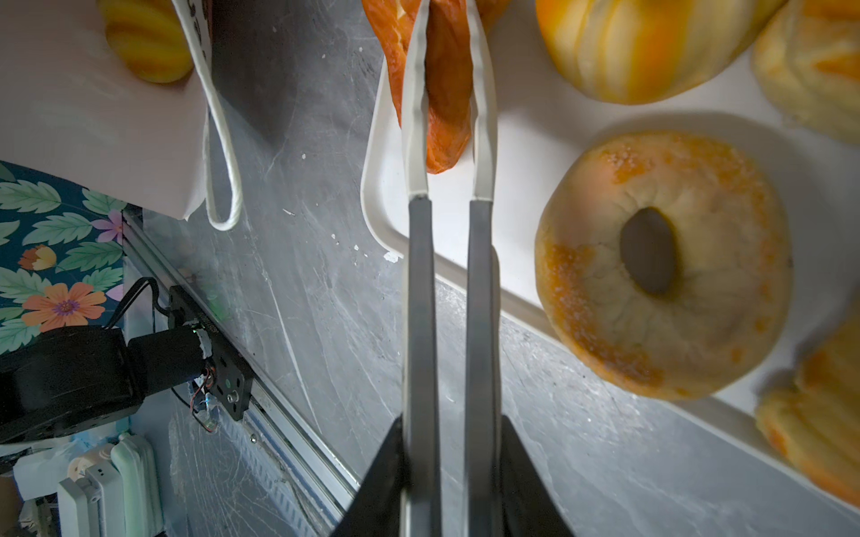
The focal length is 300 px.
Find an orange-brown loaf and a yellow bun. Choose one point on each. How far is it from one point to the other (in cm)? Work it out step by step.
Orange-brown loaf: pixel (458, 60), depth ≈ 11.6 cm
Yellow bun: pixel (670, 345), depth ≈ 10.6 cm
Offset across the image ≈ 12.5 cm
Depth offset = 11.6 - 10.6 = 1.0 cm
Total distance = sqrt(offset across the image^2 + depth offset^2) = sqrt(12.5^2 + 1.0^2) = 12.5 cm
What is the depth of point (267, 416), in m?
0.335
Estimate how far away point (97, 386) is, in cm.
27.6
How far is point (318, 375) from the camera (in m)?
0.279
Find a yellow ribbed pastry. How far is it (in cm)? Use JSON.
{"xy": [144, 34], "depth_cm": 22.0}
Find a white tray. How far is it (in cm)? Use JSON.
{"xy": [553, 121], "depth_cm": 14.9}
